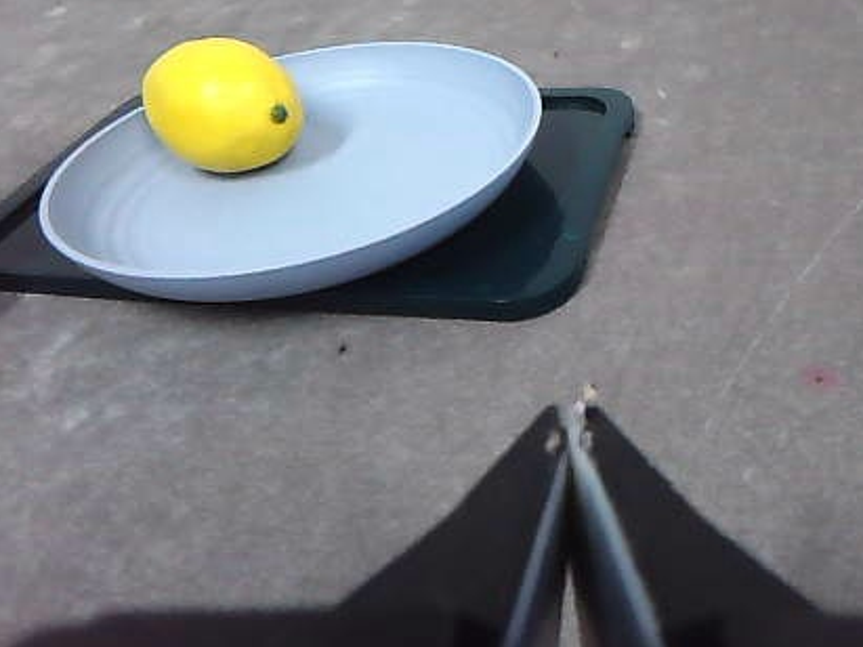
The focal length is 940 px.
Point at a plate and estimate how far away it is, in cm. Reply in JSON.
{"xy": [421, 129], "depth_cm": 42.6}
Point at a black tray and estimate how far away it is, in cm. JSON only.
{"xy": [515, 261], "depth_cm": 34.5}
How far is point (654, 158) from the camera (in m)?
0.41
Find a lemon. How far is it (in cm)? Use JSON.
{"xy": [221, 101], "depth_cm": 38.4}
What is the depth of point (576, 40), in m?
0.52
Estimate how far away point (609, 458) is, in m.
0.11
